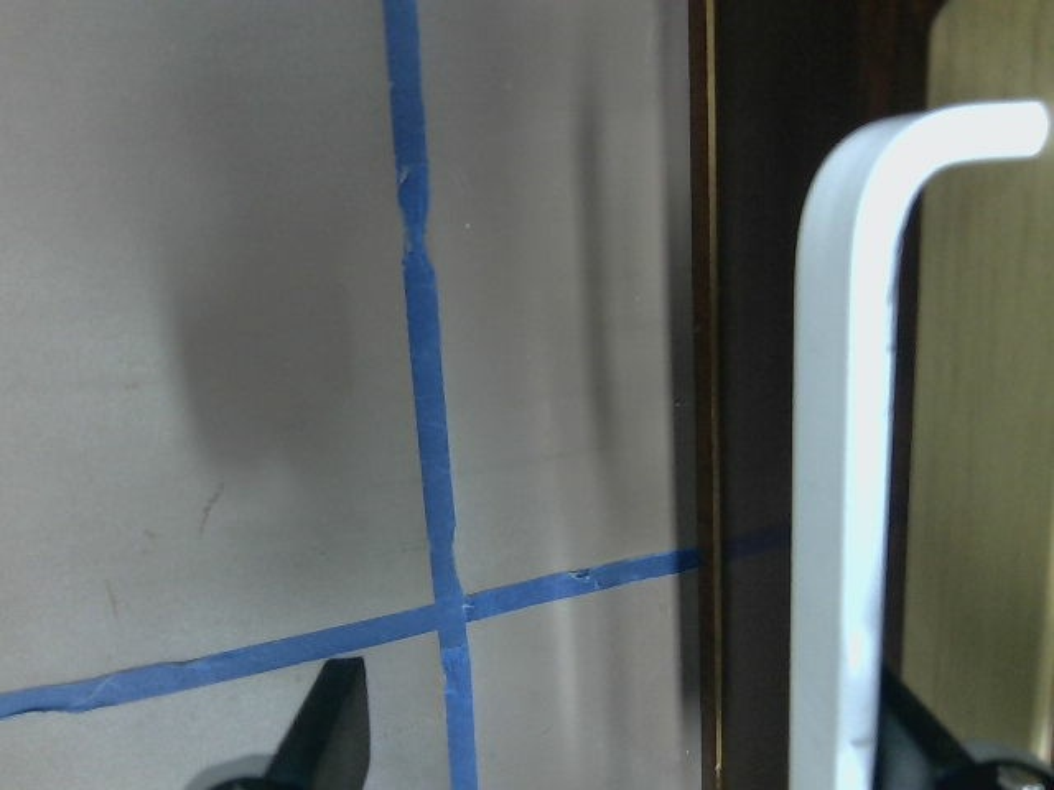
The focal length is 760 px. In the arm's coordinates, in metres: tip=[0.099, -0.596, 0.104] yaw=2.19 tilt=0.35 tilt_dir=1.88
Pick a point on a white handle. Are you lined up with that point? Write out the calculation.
White handle: pixel (850, 460)
Where the gripper would land: (463, 505)
Gap right in the picture ≈ 0.037 m
Gap up in the picture ≈ 0.050 m
Picture right, in the arm's axes = (cos(yaw), sin(yaw)) = (cos(2.19), sin(2.19)) = (-0.580, 0.814)
Picture up, in the arm's axes = (-sin(yaw), cos(yaw)) = (-0.814, -0.580)
Move = gap right * picture right + gap up * picture up = 0.037 * (-0.580, 0.814) + 0.050 * (-0.814, -0.580) = (-0.062, 0.001) m
New position = tip + move = (0.099, -0.596) + (-0.062, 0.001) = (0.037, -0.595) m
Length of the move = sqrt((-0.062)^2 + 0.001^2) = 0.062 m
Lined up (within 0.02 m)? 0.062 >= 0.02, so no
